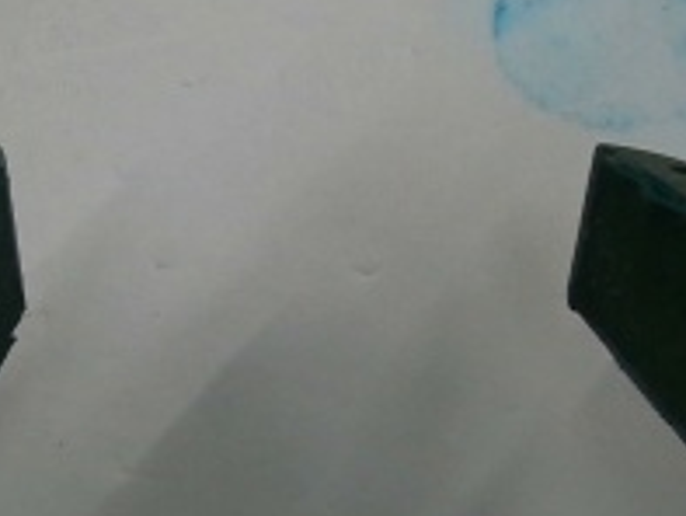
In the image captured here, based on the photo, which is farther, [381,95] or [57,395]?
[381,95]

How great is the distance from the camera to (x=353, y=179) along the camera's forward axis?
0.139 metres

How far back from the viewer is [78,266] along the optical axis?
135 mm

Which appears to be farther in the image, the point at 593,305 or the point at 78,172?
the point at 78,172

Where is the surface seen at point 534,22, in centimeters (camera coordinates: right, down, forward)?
(3.7, -4.6, 15.1)

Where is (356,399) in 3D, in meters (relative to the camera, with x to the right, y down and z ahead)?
(0.002, 0.022, 0.122)

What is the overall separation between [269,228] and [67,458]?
52 millimetres

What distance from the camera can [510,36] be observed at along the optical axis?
0.494ft

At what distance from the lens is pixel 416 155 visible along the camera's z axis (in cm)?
14.1

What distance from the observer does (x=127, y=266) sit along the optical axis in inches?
5.30

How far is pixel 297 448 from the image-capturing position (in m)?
0.119

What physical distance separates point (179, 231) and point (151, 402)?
0.032m

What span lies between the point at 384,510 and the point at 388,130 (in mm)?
68

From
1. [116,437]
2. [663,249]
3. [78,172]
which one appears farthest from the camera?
[78,172]

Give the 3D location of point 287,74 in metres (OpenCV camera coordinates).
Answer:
(-0.011, -0.037, 0.151)

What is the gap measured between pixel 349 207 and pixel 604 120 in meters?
0.048

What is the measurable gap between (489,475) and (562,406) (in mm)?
16

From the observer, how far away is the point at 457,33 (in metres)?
0.152

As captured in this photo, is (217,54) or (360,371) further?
(217,54)

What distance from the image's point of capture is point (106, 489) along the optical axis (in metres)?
0.118

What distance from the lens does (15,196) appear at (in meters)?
0.142

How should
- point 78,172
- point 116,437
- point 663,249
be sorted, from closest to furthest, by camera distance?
1. point 663,249
2. point 116,437
3. point 78,172
